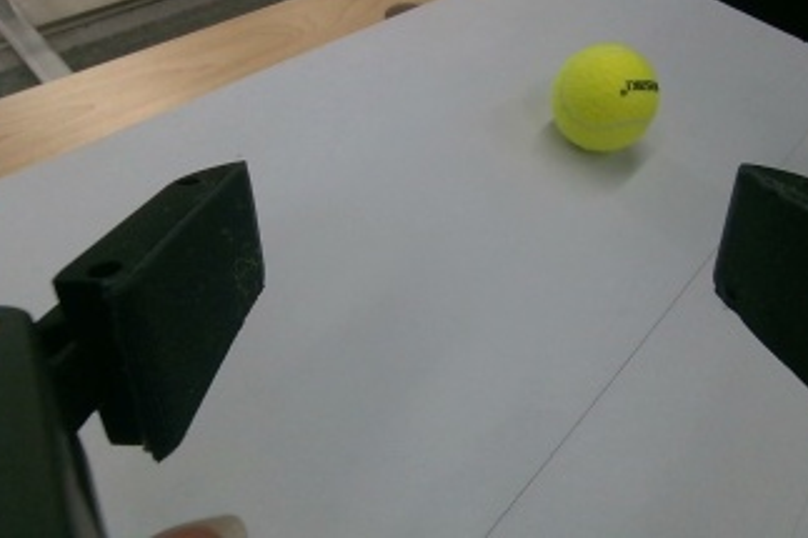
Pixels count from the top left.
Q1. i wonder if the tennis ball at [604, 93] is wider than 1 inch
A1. yep

